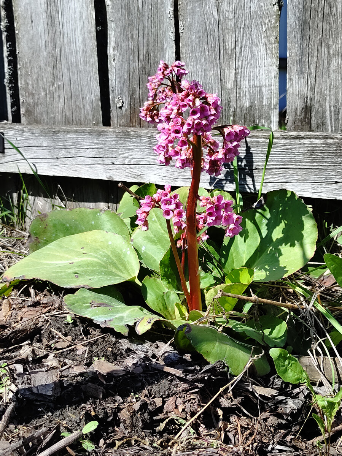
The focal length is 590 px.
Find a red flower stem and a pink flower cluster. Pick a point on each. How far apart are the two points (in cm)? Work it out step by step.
Red flower stem: at (193, 227), depth ≈ 76.0 cm
Pink flower cluster: at (187, 121), depth ≈ 69.4 cm
Difference across the image ≈ 12.6 cm
Depth difference = 76.0 - 69.4 = 6.6 cm
Straight-line distance = sqrt(difference across the image^2 + depth difference^2) = sqrt(12.6^2 + 6.6^2) = 14.2 cm
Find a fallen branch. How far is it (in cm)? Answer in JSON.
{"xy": [265, 301], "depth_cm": 75.5}
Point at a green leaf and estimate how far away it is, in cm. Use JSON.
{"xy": [80, 262], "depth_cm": 85.8}
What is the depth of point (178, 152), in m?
0.749
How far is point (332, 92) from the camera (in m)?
0.855
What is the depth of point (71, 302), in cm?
77.4
